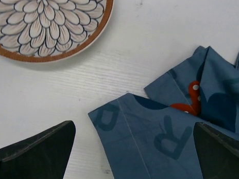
**Question:** How much more must the gripper move forward for its fingers to be level with the flower-patterned plate at (41, 11)? Roughly is fine.
**Answer:** 205 millimeters

**Question:** Please report the left/right offset of the flower-patterned plate at (41, 11) from the gripper. Roughly is fine.
**Answer:** 143 millimeters to the left

